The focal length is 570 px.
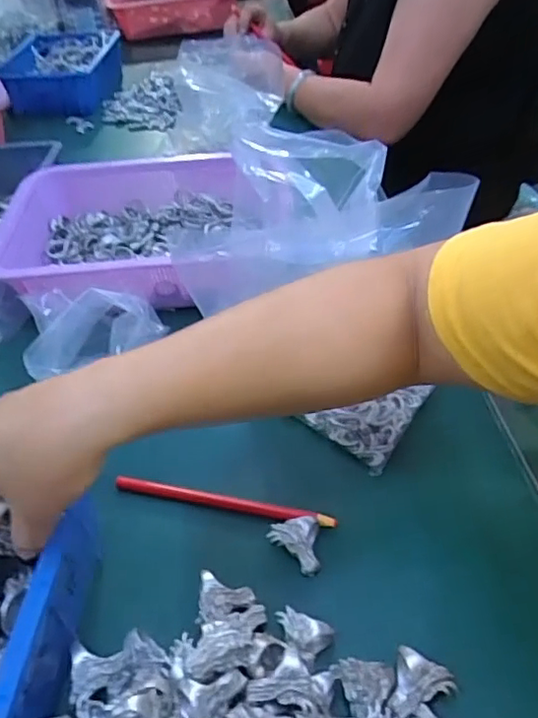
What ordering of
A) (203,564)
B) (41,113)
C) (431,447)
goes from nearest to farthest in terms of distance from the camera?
(203,564) → (431,447) → (41,113)

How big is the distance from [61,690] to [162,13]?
1.227 metres

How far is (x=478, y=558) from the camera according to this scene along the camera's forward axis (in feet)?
1.286

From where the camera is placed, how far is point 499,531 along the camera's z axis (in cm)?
40.4

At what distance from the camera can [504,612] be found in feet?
1.180

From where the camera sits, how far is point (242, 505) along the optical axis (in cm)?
42.5

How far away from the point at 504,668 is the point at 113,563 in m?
0.257

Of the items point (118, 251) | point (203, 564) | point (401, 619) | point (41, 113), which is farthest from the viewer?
point (41, 113)

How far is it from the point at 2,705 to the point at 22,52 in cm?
113.4

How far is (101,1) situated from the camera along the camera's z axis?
1.176 meters

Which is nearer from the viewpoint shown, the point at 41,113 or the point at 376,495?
the point at 376,495

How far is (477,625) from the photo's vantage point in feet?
1.165

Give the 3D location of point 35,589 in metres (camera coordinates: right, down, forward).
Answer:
(-0.126, 0.124, 0.308)

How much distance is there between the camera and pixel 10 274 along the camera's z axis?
1.749 ft

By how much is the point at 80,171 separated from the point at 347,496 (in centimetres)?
49.4

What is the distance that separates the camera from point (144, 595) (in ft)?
1.262

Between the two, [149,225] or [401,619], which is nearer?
[401,619]

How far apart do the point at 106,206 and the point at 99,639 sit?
1.638 feet

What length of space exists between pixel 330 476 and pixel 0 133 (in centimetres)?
75.1

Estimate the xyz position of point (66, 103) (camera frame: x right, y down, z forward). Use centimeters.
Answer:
(-35.8, -45.2, 100.8)

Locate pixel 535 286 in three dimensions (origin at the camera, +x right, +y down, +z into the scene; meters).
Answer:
(0.118, -0.032, 0.252)

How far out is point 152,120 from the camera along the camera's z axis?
36.80 inches
